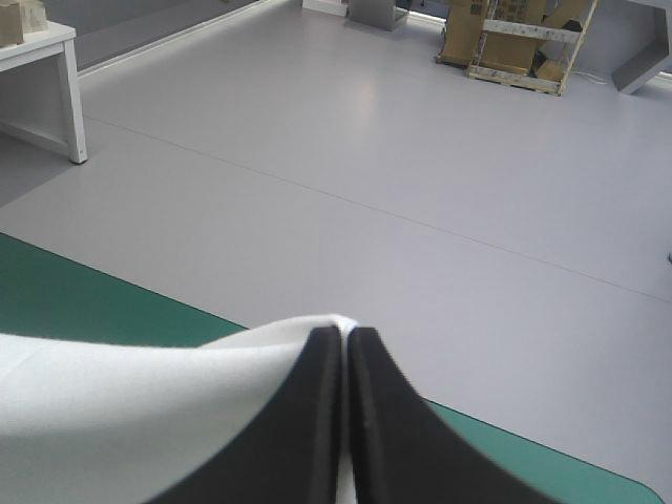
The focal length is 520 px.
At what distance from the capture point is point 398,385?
0.296 ft

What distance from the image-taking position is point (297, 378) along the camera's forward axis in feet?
0.307

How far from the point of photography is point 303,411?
3.25 inches

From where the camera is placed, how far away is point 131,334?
68.2 centimetres

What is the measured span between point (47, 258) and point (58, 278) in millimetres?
52

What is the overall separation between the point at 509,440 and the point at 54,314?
60.5 cm

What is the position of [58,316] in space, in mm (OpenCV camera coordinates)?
(-363, 117, 688)

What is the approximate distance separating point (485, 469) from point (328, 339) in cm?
4.8

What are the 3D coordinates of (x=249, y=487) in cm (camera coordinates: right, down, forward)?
(-1.0, 3.1, 6.2)

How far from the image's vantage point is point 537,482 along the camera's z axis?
0.602 meters

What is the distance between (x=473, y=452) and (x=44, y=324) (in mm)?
723

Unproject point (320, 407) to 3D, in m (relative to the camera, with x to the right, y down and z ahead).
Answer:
(-0.002, 0.029, 0.084)

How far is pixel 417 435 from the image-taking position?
75mm

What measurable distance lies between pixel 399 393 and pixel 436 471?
0.075 feet

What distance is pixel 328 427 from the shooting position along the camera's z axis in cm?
8.0

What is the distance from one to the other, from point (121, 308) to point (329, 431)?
705 millimetres

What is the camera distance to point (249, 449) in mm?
72

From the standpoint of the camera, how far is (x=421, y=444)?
2.85 inches
